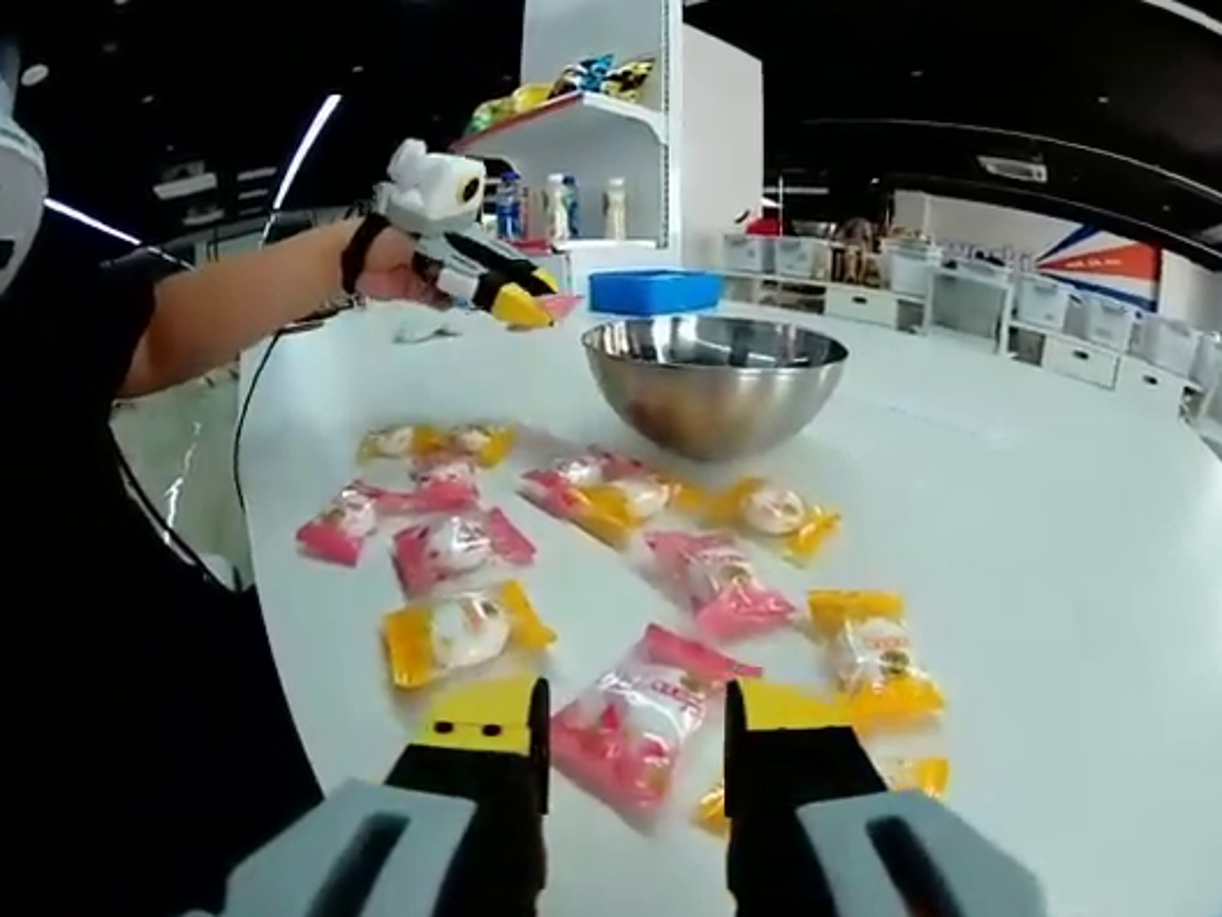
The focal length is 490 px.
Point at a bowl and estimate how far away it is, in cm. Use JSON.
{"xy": [711, 387], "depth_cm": 28.4}
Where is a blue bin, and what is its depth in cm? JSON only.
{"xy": [649, 302], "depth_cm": 99.3}
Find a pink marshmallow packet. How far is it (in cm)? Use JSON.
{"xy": [626, 728], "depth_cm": 14.4}
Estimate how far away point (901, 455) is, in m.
0.375
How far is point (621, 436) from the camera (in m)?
0.416
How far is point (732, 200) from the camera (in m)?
3.016
